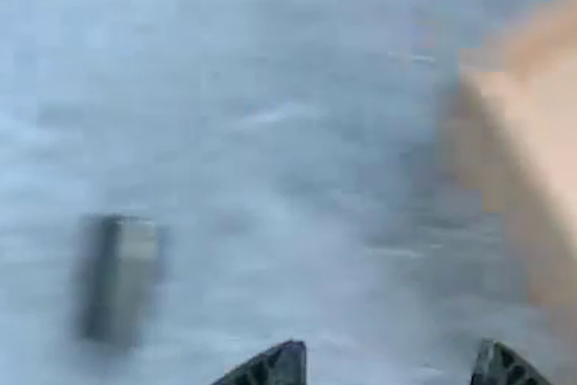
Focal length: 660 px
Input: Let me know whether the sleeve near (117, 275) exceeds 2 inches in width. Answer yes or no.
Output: No
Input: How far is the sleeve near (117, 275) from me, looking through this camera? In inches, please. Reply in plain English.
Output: Looking through the camera, the sleeve near (117, 275) is about 6.8 inches away.
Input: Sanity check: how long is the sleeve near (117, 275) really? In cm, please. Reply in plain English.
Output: Based on the photo, the length of the sleeve near (117, 275) is estimated at 3.5 centimetres.
